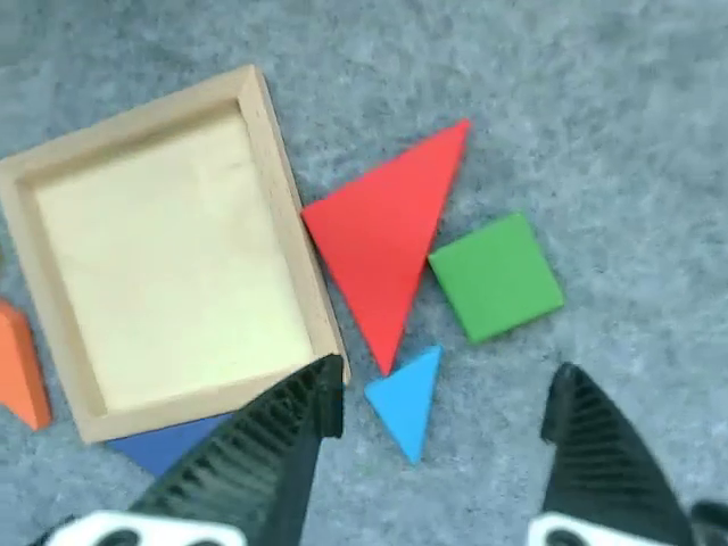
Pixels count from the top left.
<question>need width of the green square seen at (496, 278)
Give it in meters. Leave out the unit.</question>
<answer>0.035</answer>
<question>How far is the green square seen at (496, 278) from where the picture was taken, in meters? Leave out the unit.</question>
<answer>0.176</answer>
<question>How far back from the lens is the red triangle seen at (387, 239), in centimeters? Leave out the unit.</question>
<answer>18.2</answer>
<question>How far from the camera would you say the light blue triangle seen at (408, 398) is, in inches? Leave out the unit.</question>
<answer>7.4</answer>
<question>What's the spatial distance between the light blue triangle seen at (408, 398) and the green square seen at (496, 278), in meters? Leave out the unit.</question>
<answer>0.054</answer>
